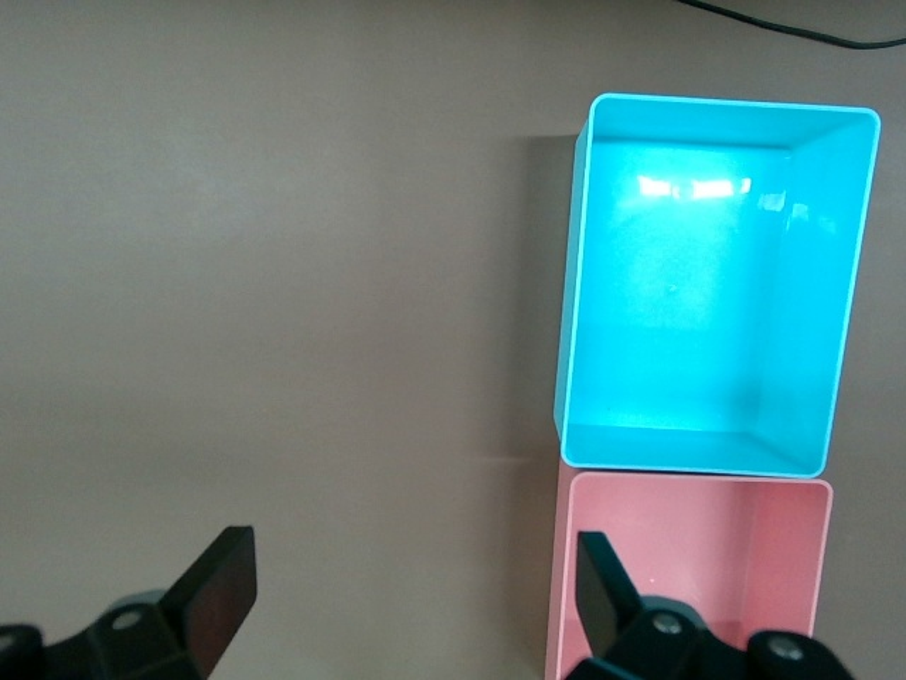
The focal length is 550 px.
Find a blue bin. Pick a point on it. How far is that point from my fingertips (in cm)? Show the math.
Where the fingertips would meet: pixel (420, 541), depth ≈ 16.4 cm
Blue bin: pixel (718, 216), depth ≈ 56.0 cm
Ahead = object depth - fingertip depth = 56.0 - 16.4 = 39.6 cm
Right of the fingertips ≈ 28.0 cm
Down from the fingertips ≈ -18.9 cm
Straight-line distance = sqrt(ahead^2 + right^2 + down^2) = sqrt(39.6^2 + 28.0^2 + (-18.9)^2) = 52.1 cm
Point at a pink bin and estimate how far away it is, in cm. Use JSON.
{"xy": [731, 546], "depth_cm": 60.7}
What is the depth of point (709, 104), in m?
0.448
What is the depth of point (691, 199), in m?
0.558
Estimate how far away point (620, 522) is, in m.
0.604
